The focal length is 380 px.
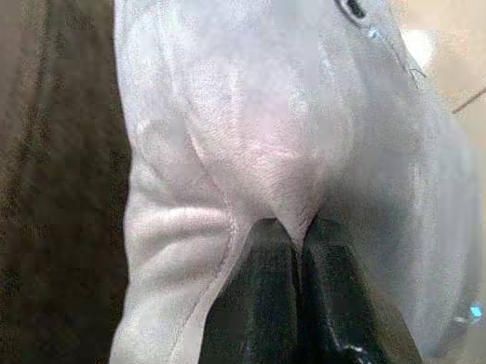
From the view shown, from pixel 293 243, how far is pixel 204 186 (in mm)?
33

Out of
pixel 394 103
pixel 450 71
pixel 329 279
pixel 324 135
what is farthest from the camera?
pixel 450 71

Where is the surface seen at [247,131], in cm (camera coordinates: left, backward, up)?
(-0.1, -9.4, 1.2)

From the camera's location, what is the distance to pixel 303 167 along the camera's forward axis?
9.0cm

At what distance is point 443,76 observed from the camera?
0.41 meters

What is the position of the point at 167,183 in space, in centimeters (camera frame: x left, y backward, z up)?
(2.3, -11.8, -0.1)

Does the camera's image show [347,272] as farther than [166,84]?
No

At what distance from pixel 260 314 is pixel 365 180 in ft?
0.19

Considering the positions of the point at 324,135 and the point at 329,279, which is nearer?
the point at 329,279

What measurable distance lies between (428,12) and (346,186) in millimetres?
435

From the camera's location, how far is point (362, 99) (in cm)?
10.8

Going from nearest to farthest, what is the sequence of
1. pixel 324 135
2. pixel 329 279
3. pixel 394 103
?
1. pixel 329 279
2. pixel 324 135
3. pixel 394 103

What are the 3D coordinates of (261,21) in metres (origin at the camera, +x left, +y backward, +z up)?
(-0.005, -0.106, 0.044)

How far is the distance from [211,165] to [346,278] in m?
0.05

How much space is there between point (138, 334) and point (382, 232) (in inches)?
3.11

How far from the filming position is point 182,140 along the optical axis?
108 millimetres

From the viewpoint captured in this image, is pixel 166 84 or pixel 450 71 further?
pixel 450 71

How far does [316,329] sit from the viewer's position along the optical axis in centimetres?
6.3

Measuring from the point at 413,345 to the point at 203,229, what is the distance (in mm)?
63

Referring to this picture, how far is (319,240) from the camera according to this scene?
0.260ft

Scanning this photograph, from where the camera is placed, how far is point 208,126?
9.9 centimetres

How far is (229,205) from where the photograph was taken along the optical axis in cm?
10.2

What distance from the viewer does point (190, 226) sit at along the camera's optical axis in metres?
0.11
